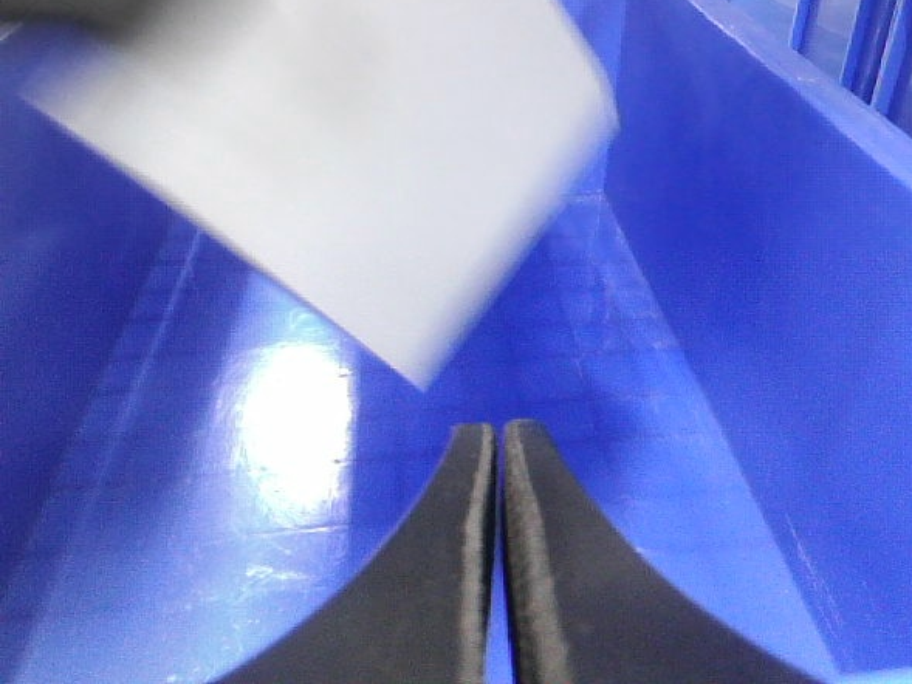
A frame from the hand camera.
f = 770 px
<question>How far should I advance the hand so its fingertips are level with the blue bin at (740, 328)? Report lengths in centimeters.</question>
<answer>21.0</answer>
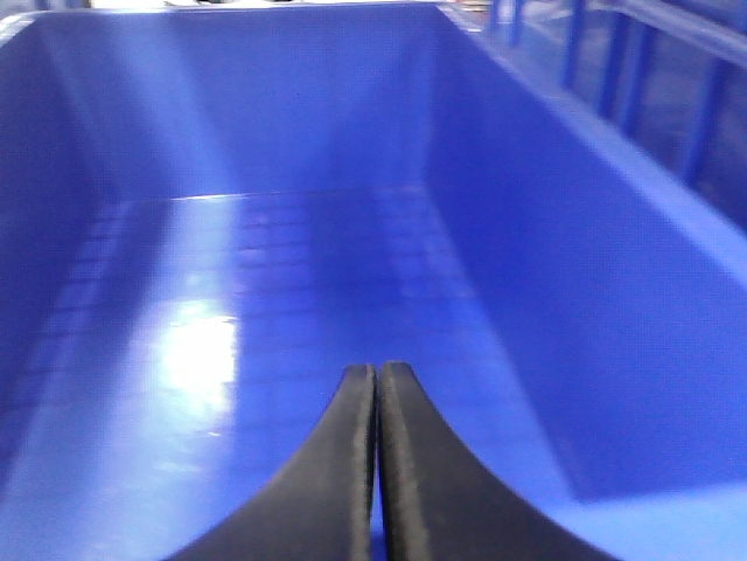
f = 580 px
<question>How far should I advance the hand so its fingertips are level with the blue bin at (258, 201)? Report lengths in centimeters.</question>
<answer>43.1</answer>
